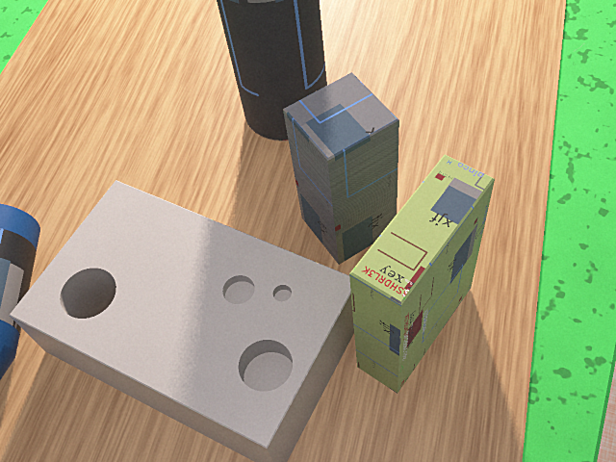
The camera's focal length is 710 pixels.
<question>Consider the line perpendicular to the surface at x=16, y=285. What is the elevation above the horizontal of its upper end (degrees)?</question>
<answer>16 degrees</answer>
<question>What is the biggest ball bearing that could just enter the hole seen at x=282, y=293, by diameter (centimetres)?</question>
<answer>1 centimeter</answer>
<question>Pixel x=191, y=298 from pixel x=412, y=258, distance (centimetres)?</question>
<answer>11 centimeters</answer>
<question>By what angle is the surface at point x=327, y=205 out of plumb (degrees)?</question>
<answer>0 degrees</answer>
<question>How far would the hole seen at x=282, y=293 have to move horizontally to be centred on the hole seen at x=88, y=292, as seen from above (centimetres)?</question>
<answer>9 centimeters</answer>
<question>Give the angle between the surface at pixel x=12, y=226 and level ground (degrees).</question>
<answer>47 degrees</answer>
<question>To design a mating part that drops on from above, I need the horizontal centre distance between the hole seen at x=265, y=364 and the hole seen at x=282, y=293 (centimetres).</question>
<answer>4 centimeters</answer>
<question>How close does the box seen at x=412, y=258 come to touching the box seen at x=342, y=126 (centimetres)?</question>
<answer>3 centimeters</answer>
